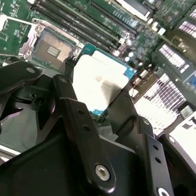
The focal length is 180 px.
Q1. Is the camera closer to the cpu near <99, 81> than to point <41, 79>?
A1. Nope

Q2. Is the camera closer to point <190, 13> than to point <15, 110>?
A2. Nope

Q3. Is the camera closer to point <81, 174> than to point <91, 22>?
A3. Yep

